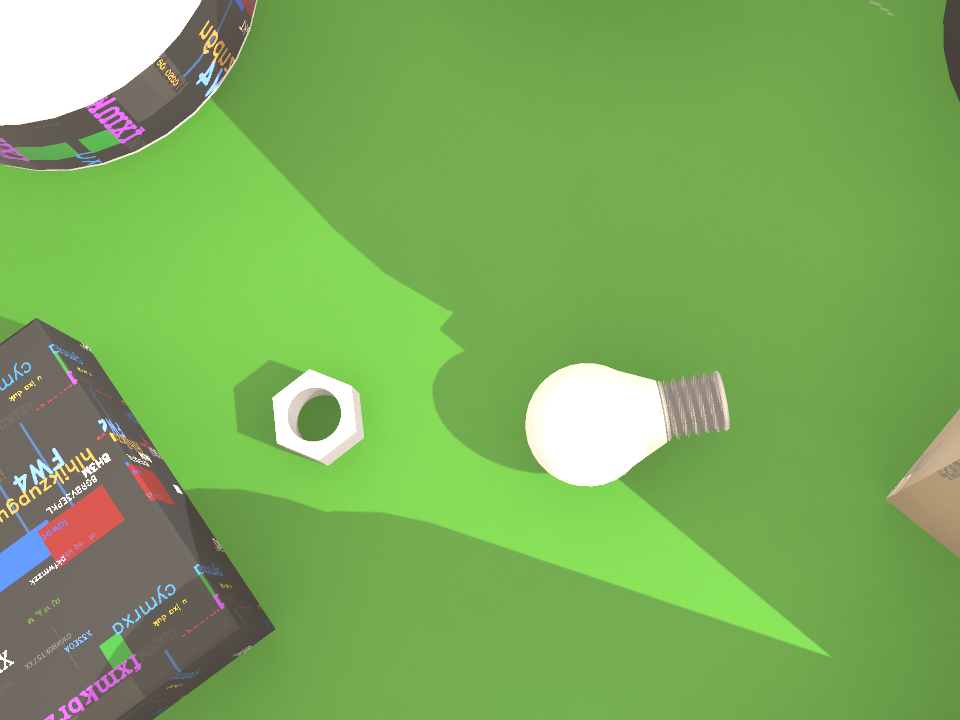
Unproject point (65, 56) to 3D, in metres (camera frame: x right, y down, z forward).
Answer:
(-0.079, -0.058, 0.258)

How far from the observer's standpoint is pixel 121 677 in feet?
0.788

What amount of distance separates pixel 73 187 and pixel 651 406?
13.5 centimetres

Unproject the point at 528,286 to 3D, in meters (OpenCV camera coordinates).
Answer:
(0.010, -0.015, 0.275)

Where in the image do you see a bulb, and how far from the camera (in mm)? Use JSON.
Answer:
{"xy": [615, 419], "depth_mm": 246}

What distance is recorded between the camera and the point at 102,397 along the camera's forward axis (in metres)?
0.263

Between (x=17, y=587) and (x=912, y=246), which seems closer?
(x=17, y=587)

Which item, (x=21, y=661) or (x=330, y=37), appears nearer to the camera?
(x=21, y=661)

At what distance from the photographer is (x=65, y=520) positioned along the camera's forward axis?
0.811 feet

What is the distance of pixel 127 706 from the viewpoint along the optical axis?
0.239 metres

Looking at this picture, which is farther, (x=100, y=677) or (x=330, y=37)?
(x=330, y=37)

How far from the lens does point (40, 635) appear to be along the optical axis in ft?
0.798

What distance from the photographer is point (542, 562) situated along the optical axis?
26.4 cm

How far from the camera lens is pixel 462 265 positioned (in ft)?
0.911

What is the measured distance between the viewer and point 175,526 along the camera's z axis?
247 millimetres

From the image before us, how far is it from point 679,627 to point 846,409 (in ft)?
0.176

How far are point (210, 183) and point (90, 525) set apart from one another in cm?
8.1

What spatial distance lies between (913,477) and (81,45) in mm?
175
